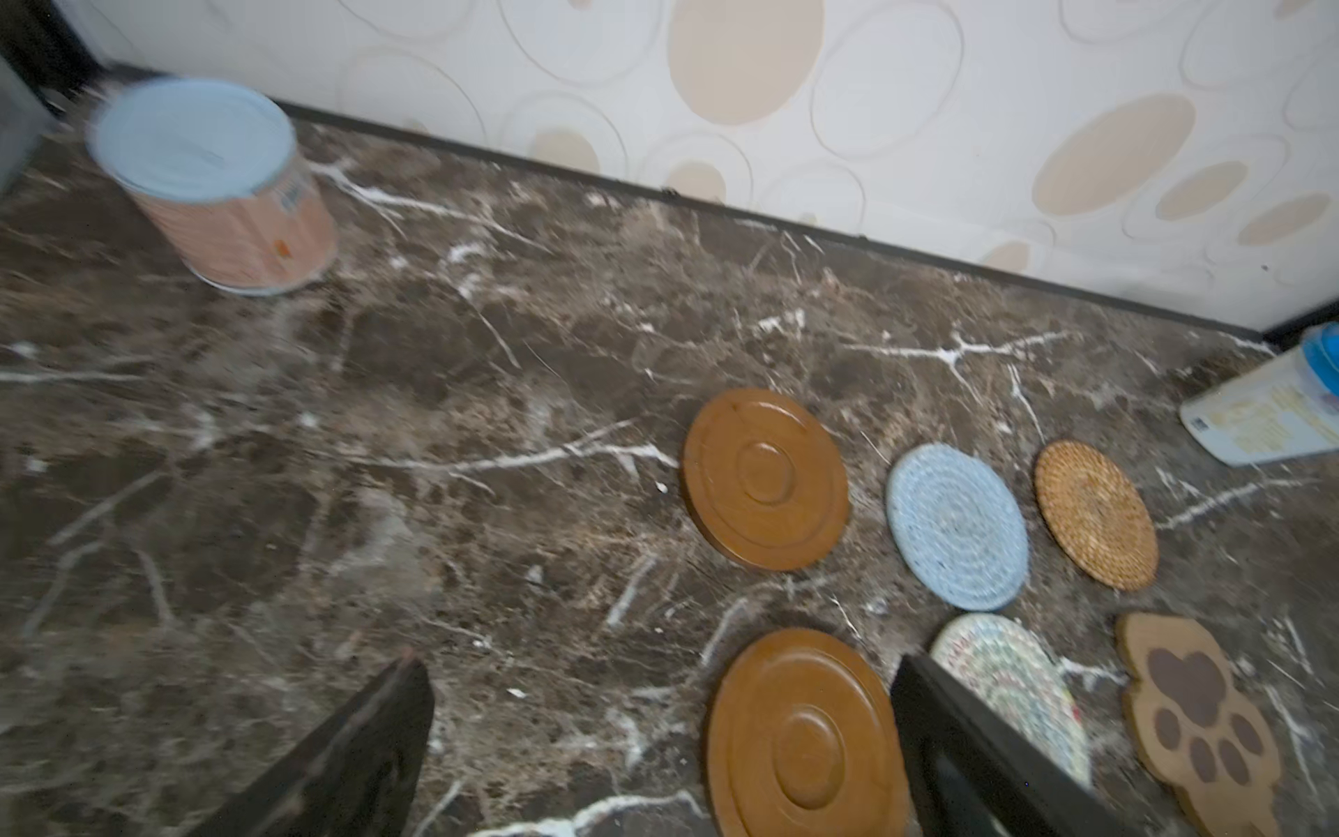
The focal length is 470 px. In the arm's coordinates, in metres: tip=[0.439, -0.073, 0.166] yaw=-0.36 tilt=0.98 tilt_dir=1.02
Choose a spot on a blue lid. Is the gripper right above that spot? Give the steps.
Blue lid: at (192, 141)
Where the gripper would land: (579, 683)
Error right in the picture ≈ -0.204 m
Error up in the picture ≈ 0.212 m
Picture right, in the arm's axes = (cos(yaw), sin(yaw)) = (cos(-0.36), sin(-0.36)) = (0.936, -0.352)
Picture up, in the arm's axes = (-sin(yaw), cos(yaw)) = (0.352, 0.936)
Move = error right · picture right + error up · picture up = -0.204 · (0.936, -0.352) + 0.212 · (0.352, 0.936) = (-0.116, 0.270) m
Target = tip + move = (0.439, -0.073) + (-0.116, 0.270) = (0.323, 0.197) m
Length of the move = √((-0.116)² + 0.270²) = 0.294 m
Lined up (within 0.02 m)? 0.294 ≥ 0.02, so no
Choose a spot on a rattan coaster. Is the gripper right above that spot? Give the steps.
Rattan coaster: at (1095, 513)
Where the gripper would land: (579, 683)
Error right in the picture ≈ 0.380 m
Error up in the picture ≈ 0.104 m
Picture right, in the arm's axes = (cos(yaw), sin(yaw)) = (cos(-0.36), sin(-0.36)) = (0.936, -0.352)
Picture up, in the arm's axes = (-sin(yaw), cos(yaw)) = (0.352, 0.936)
Move = error right · picture right + error up · picture up = 0.380 · (0.936, -0.352) + 0.104 · (0.352, 0.936) = (0.392, -0.036) m
Target = tip + move = (0.439, -0.073) + (0.392, -0.036) = (0.831, -0.109) m
Length of the move = √(0.392² + (-0.036)²) = 0.394 m
Lined up (within 0.02 m)? 0.394 ≥ 0.02, so no
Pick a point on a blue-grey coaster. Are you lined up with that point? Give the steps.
Blue-grey coaster: at (955, 518)
Where the gripper would land: (579, 683)
Error right in the picture ≈ 0.245 m
Error up in the picture ≈ 0.091 m
Picture right, in the arm's axes = (cos(yaw), sin(yaw)) = (cos(-0.36), sin(-0.36)) = (0.936, -0.352)
Picture up, in the arm's axes = (-sin(yaw), cos(yaw)) = (0.352, 0.936)
Move = error right · picture right + error up · picture up = 0.245 · (0.936, -0.352) + 0.091 · (0.352, 0.936) = (0.261, -0.001) m
Target = tip + move = (0.439, -0.073) + (0.261, -0.001) = (0.700, -0.074) m
Length of the move = √(0.261² + (-0.001)²) = 0.261 m
Lined up (within 0.02 m)? 0.261 ≥ 0.02, so no
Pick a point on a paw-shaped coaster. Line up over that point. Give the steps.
Paw-shaped coaster: at (1201, 734)
Where the gripper would land: (579, 683)
Error right in the picture ≈ 0.399 m
Error up in the picture ≈ -0.029 m
Picture right, in the arm's axes = (cos(yaw), sin(yaw)) = (cos(-0.36), sin(-0.36)) = (0.936, -0.352)
Picture up, in the arm's axes = (-sin(yaw), cos(yaw)) = (0.352, 0.936)
Move = error right · picture right + error up · picture up = 0.399 · (0.936, -0.352) + (-0.029) · (0.352, 0.936) = (0.363, -0.168) m
Target = tip + move = (0.439, -0.073) + (0.363, -0.168) = (0.802, -0.241) m
Length of the move = √(0.363² + (-0.168)²) = 0.400 m
Lined up to begin with (within 0.02 m)? 0.400 ≥ 0.02, so no
